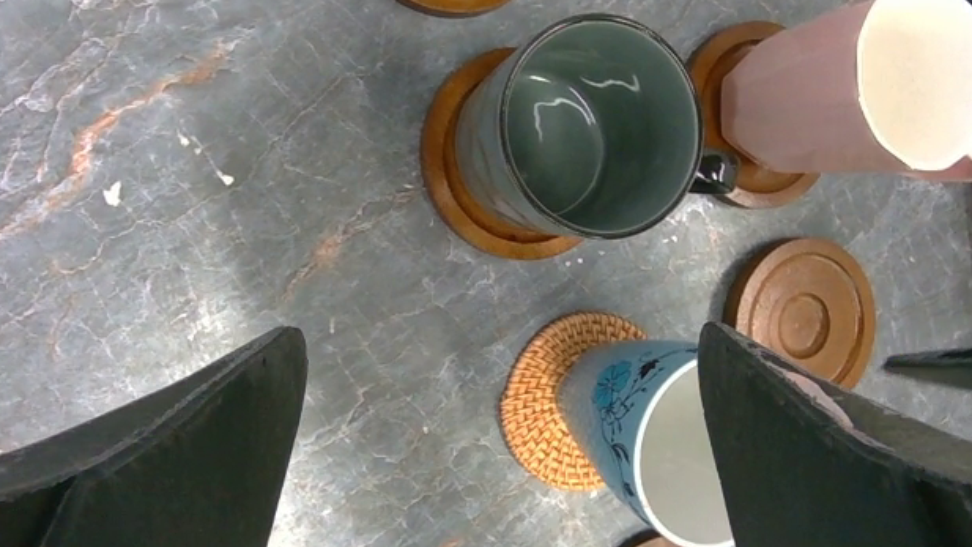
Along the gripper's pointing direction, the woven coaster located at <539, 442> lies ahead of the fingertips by 7 centimetres.
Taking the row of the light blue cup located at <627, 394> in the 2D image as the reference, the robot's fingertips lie above it.
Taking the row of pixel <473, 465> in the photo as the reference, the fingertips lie above it.
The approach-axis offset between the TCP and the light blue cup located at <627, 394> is 5 centimetres.
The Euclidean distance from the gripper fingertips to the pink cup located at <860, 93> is 22 centimetres.
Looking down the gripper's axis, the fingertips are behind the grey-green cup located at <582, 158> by 18 centimetres.
